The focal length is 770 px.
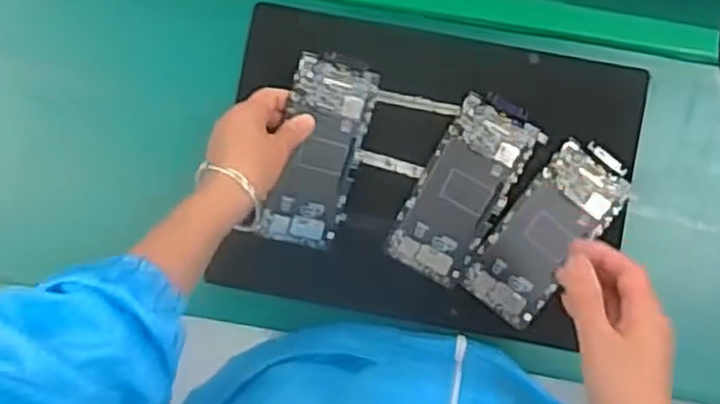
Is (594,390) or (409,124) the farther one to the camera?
(409,124)

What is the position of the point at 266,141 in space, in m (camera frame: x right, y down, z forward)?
(-0.070, -0.045, 0.579)

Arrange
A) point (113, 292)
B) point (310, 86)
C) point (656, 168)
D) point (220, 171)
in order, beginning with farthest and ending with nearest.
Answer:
point (656, 168), point (310, 86), point (220, 171), point (113, 292)

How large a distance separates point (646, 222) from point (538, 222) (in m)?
0.121

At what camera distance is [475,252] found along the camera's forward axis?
2.168ft

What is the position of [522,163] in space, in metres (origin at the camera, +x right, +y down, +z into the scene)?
(0.139, -0.033, 0.660)

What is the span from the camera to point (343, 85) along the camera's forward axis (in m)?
0.645

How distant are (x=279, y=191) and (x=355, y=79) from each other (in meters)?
0.114

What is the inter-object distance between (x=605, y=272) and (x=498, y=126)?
19.6 cm

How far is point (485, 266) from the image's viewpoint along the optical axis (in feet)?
2.165

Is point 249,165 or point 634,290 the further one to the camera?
point 249,165

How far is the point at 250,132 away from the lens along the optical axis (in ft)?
1.895

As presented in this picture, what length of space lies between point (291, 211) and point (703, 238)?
363mm

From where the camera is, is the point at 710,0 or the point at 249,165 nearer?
the point at 249,165

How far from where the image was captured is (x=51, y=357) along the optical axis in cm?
41.8

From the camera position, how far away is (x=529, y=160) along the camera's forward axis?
0.660m

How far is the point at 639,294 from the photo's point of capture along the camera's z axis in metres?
0.489

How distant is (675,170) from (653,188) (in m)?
0.026

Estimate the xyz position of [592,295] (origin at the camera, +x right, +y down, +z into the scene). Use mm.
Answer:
(144, 58, 480)

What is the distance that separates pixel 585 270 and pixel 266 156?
9.50 inches

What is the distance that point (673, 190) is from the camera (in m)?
0.693

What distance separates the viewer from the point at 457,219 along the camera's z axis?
0.662m

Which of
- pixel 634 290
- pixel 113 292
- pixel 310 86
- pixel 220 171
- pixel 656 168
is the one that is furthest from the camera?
pixel 656 168
